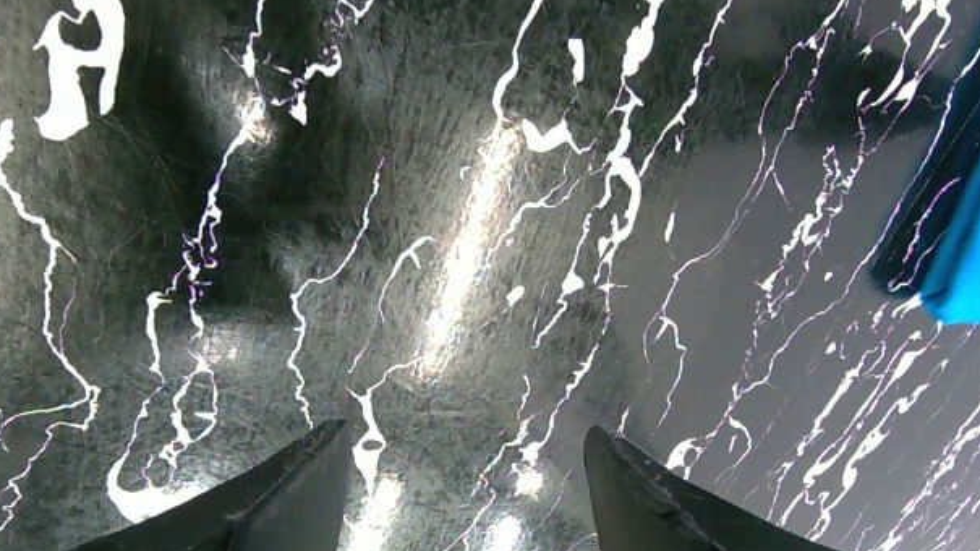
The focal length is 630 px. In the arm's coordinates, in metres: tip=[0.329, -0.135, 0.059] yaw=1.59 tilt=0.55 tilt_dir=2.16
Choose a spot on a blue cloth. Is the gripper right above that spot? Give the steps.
Blue cloth: pixel (956, 284)
Spot straight below the gripper: (393, 340)
Offset right in the picture: about 0.266 m
Offset up in the picture: about -0.028 m (as if seen from straight overhead; perspective puts the point's pixel above the landing spot)
Picture right, in the arm's axes = (cos(yaw), sin(yaw)) = (cos(1.59), sin(1.59)) = (-0.019, 1.000)
Picture up, in the arm's axes = (-sin(yaw), cos(yaw)) = (-1.000, -0.019)
Move = offset right * picture right + offset up * picture up = 0.266 * (-0.019, 1.000) + (-0.028) * (-1.000, -0.019) = (0.023, 0.267) m
Target = tip + move = (0.329, -0.135) + (0.023, 0.267) = (0.352, 0.132) m
Length of the move = sqrt(0.023^2 + 0.267^2) = 0.268 m
Lined up (within 0.02 m)? 0.268 >= 0.02, so no
